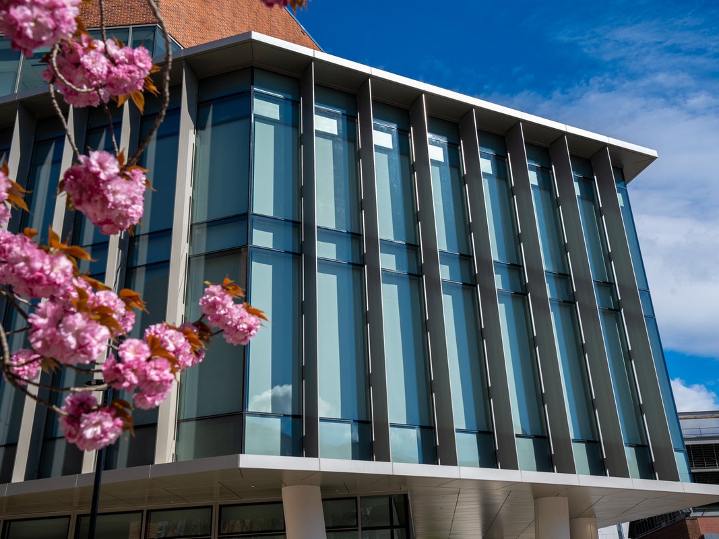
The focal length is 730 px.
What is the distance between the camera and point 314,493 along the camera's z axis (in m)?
18.2

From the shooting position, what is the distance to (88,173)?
5448mm

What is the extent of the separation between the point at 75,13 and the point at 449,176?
18749mm

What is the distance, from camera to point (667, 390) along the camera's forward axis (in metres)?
22.8

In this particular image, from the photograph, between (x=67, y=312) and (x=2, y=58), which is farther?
(x=2, y=58)

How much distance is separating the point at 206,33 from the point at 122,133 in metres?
9.05

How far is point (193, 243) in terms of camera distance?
19343mm

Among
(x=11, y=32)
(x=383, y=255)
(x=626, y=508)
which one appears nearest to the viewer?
(x=11, y=32)

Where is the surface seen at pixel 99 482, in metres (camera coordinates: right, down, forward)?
(-5.25, 4.29, 14.86)

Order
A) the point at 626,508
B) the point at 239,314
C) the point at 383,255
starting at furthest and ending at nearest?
the point at 626,508, the point at 383,255, the point at 239,314

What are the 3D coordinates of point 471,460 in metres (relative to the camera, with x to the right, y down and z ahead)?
(2.96, 5.05, 19.37)

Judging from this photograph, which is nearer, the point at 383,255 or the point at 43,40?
the point at 43,40

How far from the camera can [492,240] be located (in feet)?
74.3

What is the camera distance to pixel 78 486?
17.0 meters

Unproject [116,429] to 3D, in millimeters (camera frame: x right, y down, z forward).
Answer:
(-1753, 1157, 5317)

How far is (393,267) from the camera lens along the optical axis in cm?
2056

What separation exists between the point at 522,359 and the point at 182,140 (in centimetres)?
1149

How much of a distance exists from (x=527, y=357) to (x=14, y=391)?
14.2 m

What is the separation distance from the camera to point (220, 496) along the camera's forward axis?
19.3 metres

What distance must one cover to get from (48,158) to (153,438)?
9.89 metres

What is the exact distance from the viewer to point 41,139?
2246 centimetres

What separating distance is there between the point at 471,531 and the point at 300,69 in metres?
18.9

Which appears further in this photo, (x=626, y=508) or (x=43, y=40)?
(x=626, y=508)
